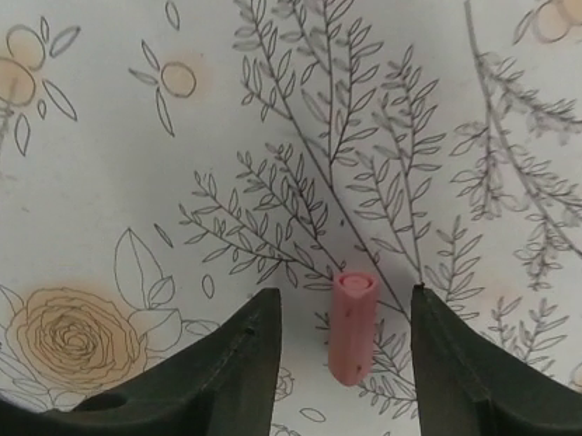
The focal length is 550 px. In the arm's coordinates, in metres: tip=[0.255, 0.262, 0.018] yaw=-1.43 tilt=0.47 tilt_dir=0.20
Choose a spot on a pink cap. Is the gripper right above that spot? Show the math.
Pink cap: pixel (355, 290)
Where the gripper would land: (345, 298)
Offset right in the picture ~ 0.003 m
Offset up in the picture ~ 0.003 m
Picture right, in the arm's axes = (cos(yaw), sin(yaw)) = (cos(-1.43), sin(-1.43)) = (0.140, -0.990)
Picture up, in the arm's axes = (-sin(yaw), cos(yaw)) = (0.990, 0.140)
Move = offset right * picture right + offset up * picture up = 0.003 * (0.140, -0.990) + 0.003 * (0.990, 0.140) = (0.003, -0.003) m
Goal = tip + move = (0.255, 0.262) + (0.003, -0.003) = (0.258, 0.259) m
Length of the move = sqrt(0.003**2 + (-0.003)**2) = 0.004 m
Lined up (within 0.02 m)? 0.004 < 0.02, so yes
